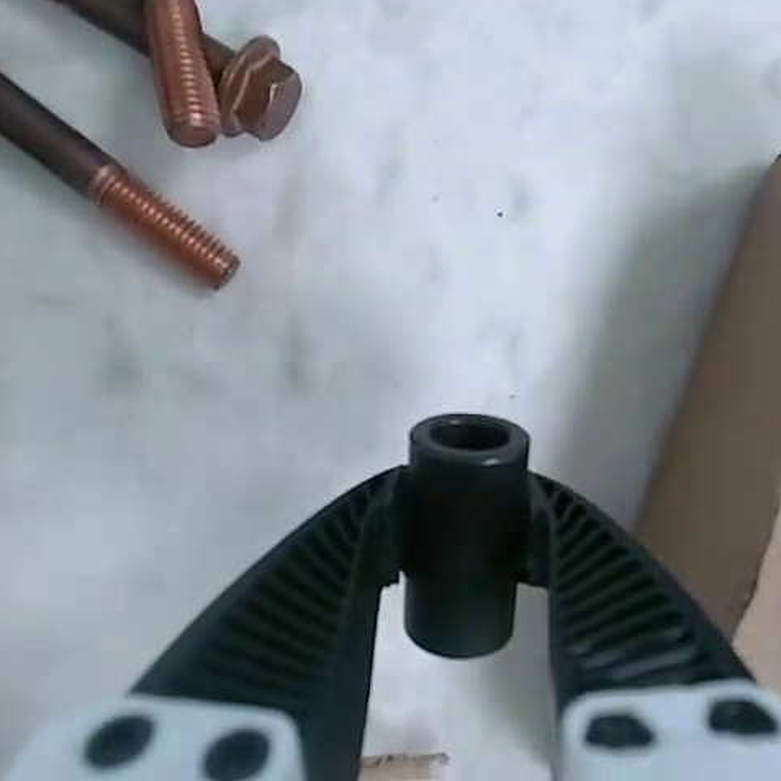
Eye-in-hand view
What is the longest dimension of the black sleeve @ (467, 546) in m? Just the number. 0.041
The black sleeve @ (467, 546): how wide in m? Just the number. 0.021
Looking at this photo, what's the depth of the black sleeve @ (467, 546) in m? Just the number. 0.118
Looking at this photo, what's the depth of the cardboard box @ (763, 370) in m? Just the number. 0.152
